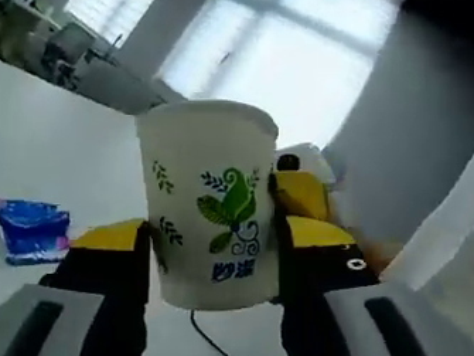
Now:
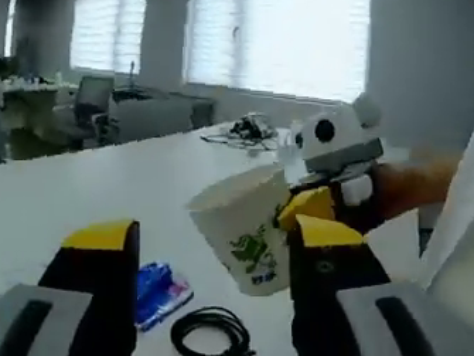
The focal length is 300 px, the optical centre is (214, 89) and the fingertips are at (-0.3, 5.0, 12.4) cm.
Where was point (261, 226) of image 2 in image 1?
[254, 172]
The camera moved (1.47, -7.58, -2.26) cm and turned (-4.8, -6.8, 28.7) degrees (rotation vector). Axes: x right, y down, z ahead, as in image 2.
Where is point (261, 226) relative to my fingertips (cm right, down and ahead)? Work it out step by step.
Same point in image 1: (254, 172)
Lens distortion: too large to triangulate
Estimated depth: about 17.4 cm
Right of the camera: about 2.9 cm
Down from the camera: about 8.6 cm
From the fingertips = (right, down, depth) - fingertips = (2.9, 8.6, 17.4) - (-0.3, 5.0, 12.4) = (3.2, 3.6, 5.0) cm
If I closed now, would that point be between the fingertips? no
